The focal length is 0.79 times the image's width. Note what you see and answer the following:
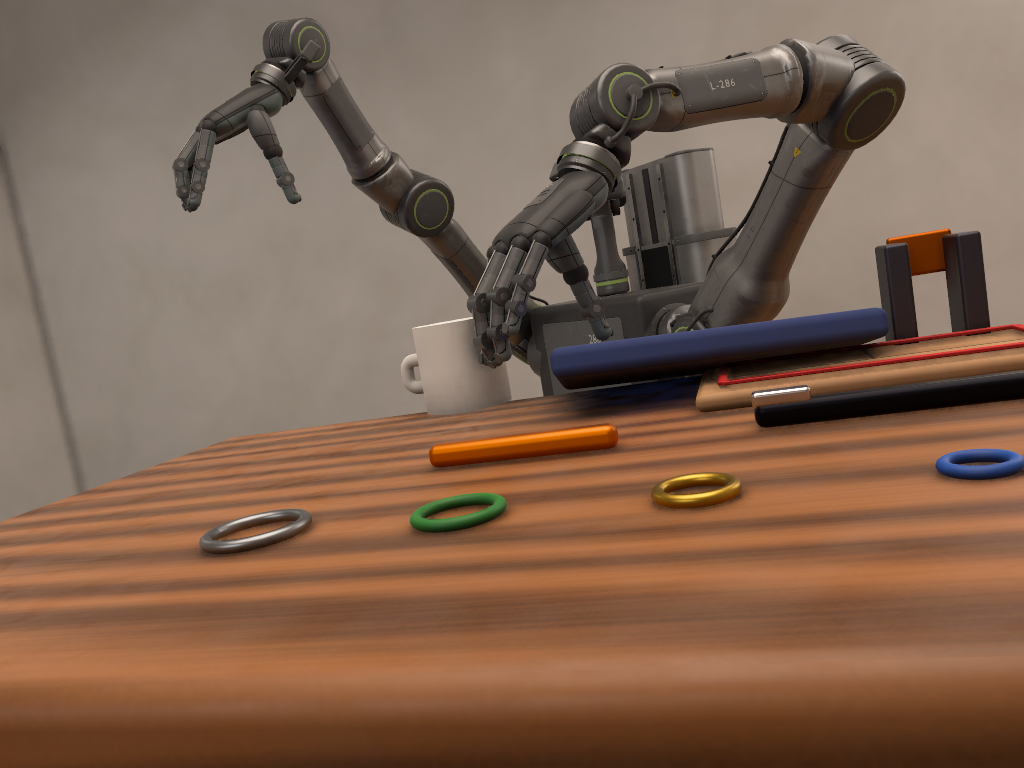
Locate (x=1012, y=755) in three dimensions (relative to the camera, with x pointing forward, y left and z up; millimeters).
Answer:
(202, -124, -92)

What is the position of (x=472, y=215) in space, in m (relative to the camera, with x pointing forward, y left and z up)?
(2.740, 0.133, 0.566)

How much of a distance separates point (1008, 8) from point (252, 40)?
2.36 metres

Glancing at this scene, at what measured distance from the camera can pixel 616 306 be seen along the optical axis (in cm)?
137.5

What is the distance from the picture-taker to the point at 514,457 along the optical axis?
0.54m

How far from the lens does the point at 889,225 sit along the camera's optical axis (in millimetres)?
2409

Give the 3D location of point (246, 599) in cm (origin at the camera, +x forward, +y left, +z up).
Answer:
(34.7, 11.3, -9.2)

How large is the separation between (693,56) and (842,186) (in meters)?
0.60

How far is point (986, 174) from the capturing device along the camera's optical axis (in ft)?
7.62

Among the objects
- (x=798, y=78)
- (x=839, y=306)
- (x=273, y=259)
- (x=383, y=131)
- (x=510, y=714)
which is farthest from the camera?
(x=273, y=259)

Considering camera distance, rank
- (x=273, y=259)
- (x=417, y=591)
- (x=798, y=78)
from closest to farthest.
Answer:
1. (x=417, y=591)
2. (x=798, y=78)
3. (x=273, y=259)

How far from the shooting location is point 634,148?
8.425ft

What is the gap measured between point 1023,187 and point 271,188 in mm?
2393

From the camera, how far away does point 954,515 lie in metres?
0.30

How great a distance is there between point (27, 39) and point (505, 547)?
3573mm

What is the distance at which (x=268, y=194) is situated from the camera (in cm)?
292.7

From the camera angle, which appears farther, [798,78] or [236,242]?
[236,242]

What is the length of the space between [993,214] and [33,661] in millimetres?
2621

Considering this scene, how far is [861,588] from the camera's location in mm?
254

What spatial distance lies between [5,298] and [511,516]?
3.37 m

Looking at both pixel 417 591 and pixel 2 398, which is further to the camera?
pixel 2 398

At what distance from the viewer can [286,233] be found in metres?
2.93

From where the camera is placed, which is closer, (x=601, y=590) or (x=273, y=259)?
(x=601, y=590)
